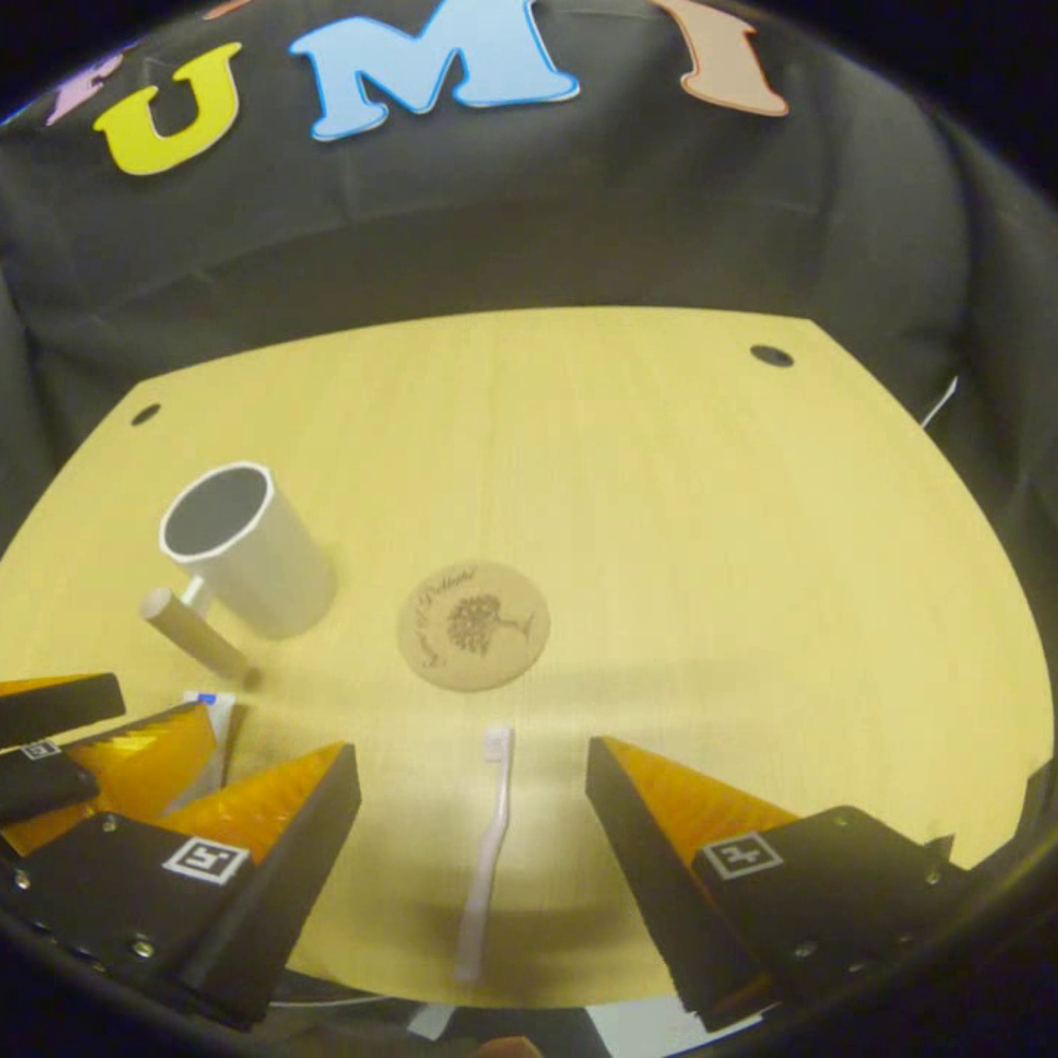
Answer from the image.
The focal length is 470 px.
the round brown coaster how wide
Looks like 9.4 centimetres.
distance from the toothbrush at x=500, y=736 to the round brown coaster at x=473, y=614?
roughly 8.9 centimetres
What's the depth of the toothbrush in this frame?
23.8 centimetres from the camera.
